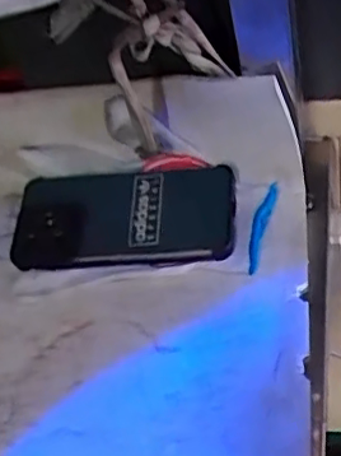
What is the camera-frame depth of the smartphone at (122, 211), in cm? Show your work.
Opposite edges: (14, 228), (235, 211)
Physical span across the line of sight ≈ 16.5 cm
Span in pixels = √((235 - 14)² + (228 - 211)²) = 222 px
Focal length ≈ 720 px
Distance = focal length × physical span / span in pixels = 720 × 16.5 / 222 = 53.5 cm
